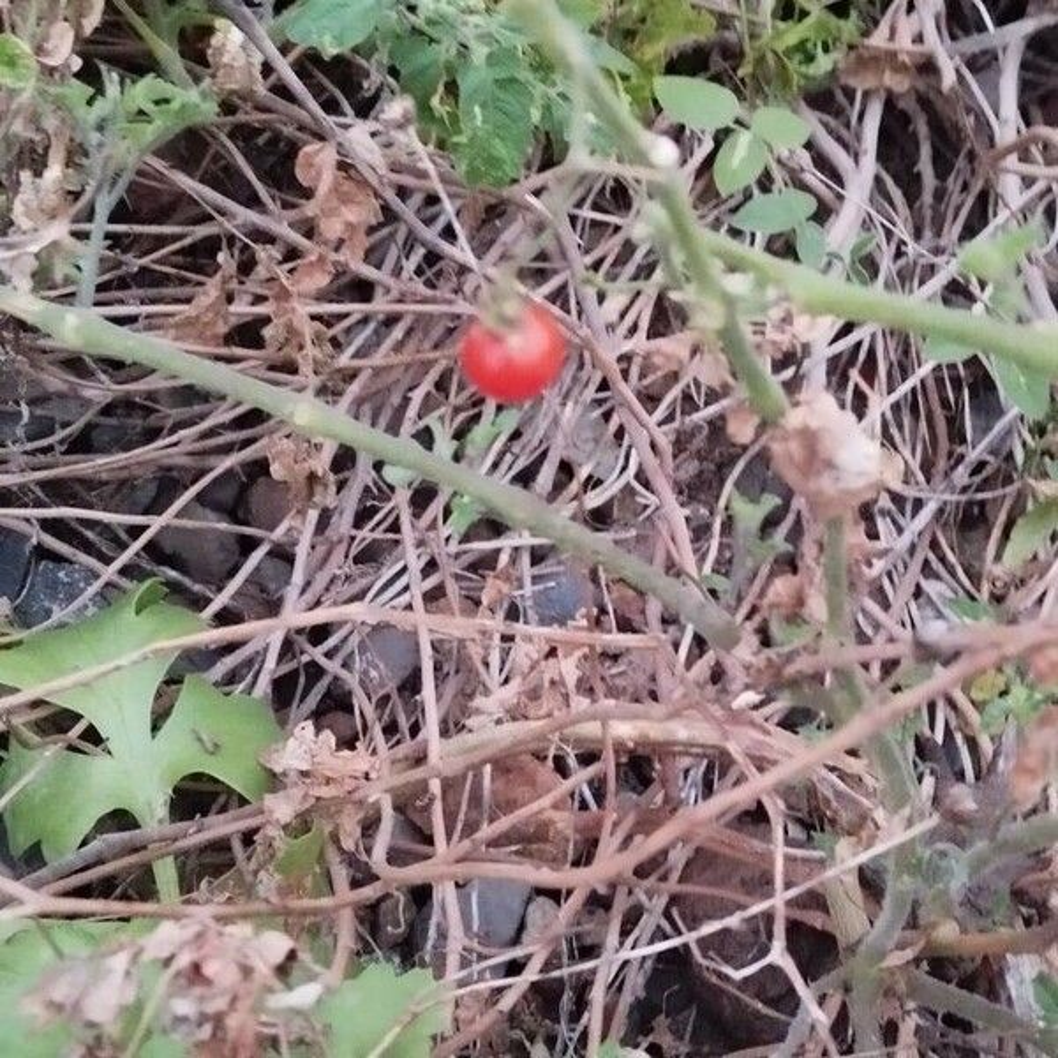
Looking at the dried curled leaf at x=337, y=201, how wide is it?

Looks like 0.013 m.

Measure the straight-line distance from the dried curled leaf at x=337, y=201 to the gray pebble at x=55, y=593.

The distance is about 0.104 m.

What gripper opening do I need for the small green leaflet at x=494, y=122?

Close to 0.014 m.

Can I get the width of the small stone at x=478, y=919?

Somewhere near 0.020 m.

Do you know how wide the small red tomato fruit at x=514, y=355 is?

0.015 m

